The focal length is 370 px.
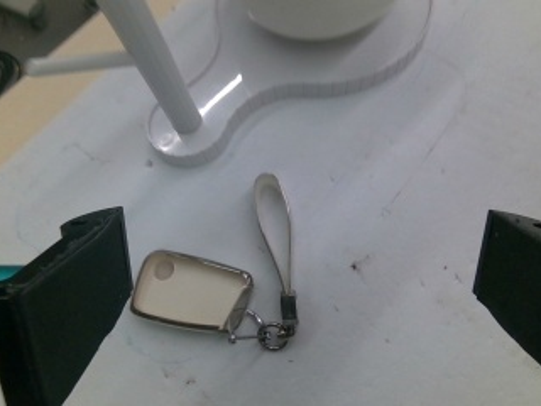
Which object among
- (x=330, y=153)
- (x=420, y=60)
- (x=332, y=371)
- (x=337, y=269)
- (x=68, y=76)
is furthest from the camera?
(x=68, y=76)

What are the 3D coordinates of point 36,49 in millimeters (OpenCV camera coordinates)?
(-785, -513, 1210)

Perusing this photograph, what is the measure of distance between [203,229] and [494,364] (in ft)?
0.59

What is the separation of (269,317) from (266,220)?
0.194 feet

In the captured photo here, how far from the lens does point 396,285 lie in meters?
0.21

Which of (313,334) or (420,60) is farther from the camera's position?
(420,60)

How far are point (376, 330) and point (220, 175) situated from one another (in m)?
0.14

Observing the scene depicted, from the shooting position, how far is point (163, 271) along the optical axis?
0.21m

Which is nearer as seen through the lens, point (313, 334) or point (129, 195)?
point (313, 334)

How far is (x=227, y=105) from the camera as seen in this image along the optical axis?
25.5 centimetres

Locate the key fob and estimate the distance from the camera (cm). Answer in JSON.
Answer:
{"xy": [191, 293], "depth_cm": 20.7}

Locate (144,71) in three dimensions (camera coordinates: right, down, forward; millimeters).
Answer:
(-67, -70, 195)

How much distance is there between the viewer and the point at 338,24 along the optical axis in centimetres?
23.1

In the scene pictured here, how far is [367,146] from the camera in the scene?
0.813ft

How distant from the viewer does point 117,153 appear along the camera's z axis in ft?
0.86

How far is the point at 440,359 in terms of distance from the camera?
19.6 cm

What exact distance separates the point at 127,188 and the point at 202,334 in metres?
0.11

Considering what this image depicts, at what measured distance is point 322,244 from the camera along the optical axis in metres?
0.23
